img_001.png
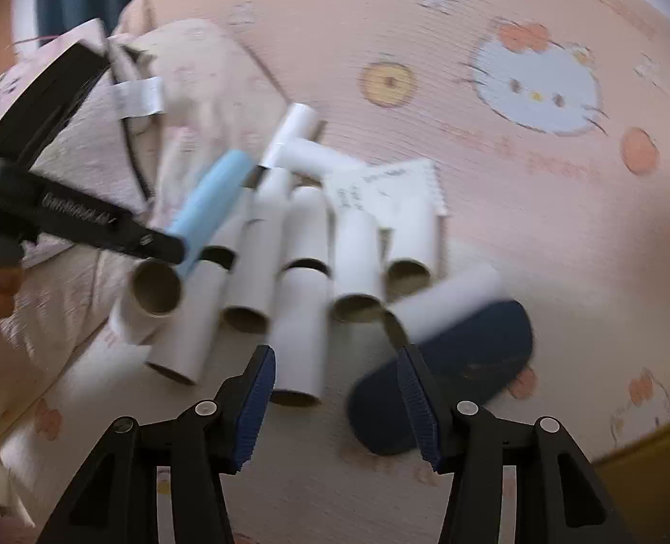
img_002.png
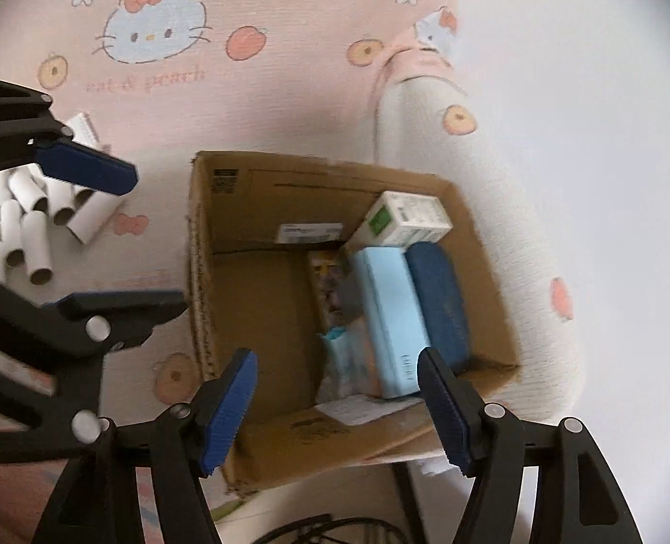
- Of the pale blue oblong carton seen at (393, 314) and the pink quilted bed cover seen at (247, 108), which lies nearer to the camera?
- Of the pale blue oblong carton seen at (393, 314) and the pink quilted bed cover seen at (247, 108), the camera is closer to the pale blue oblong carton.
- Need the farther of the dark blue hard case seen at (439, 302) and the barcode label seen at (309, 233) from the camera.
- Comparing how far the dark blue hard case seen at (439, 302) and the barcode label seen at (309, 233) are from the camera, the farther is the barcode label.
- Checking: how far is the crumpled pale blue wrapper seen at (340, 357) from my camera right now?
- The distance from the camera to the crumpled pale blue wrapper seen at (340, 357) comes out to 32.9 cm.
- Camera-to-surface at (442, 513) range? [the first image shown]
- By my estimate, the surface at (442, 513) is 13.9 cm from the camera.
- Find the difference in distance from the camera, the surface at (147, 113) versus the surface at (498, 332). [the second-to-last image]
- Along the depth axis, the surface at (147, 113) lies beyond the surface at (498, 332) by 6.5 cm.
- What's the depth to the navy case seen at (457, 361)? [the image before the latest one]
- The estimated depth of the navy case seen at (457, 361) from the camera is 18.8 cm.
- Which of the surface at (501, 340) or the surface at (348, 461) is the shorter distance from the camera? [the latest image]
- Of the surface at (348, 461) and the surface at (501, 340), the one nearer the lens is the surface at (348, 461).
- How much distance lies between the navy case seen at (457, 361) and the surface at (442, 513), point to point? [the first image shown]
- The actual distance between the navy case seen at (457, 361) and the surface at (442, 513) is close to 11.2 cm.
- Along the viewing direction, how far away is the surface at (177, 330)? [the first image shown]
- The z-distance from the camera to the surface at (177, 330) is 21.2 cm.
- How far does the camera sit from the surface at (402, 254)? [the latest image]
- The distance from the camera to the surface at (402, 254) comes out to 32.7 cm.
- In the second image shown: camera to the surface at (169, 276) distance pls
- The surface at (169, 276) is at a depth of 36.3 cm.
